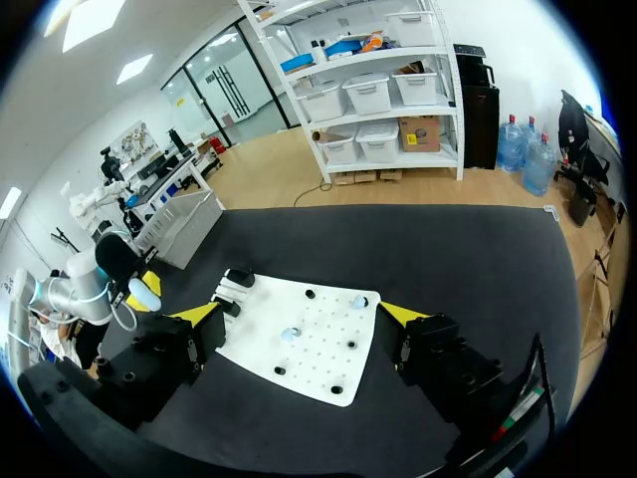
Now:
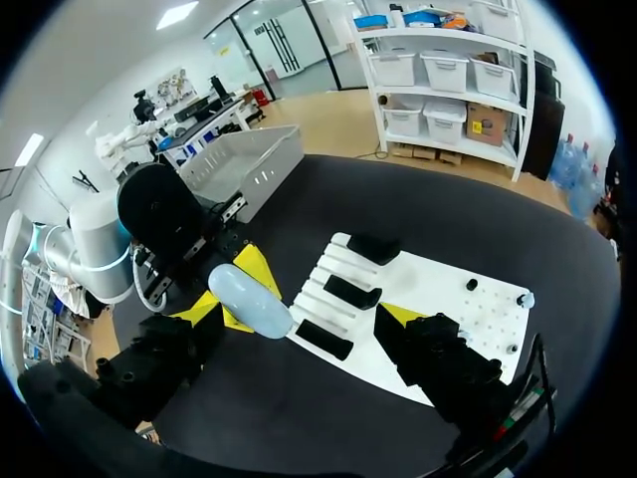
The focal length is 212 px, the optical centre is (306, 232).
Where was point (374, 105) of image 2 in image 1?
[310, 141]
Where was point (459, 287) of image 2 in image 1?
[300, 297]
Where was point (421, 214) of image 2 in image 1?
[285, 246]
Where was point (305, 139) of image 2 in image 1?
[257, 183]
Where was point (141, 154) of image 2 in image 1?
[112, 212]
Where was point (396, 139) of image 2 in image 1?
[337, 170]
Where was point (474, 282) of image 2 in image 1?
[309, 291]
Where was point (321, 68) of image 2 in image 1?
[271, 108]
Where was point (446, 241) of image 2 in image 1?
[299, 263]
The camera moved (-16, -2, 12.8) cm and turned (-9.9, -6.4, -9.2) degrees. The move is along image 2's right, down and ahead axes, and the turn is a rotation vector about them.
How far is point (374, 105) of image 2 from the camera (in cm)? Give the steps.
Match in image 1: (310, 141)
Lens distortion: too large to triangulate
Estimated depth ~ 125.3 cm
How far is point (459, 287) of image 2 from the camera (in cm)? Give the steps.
Match in image 1: (300, 297)
Lens distortion: too large to triangulate
Estimated depth ~ 18.9 cm
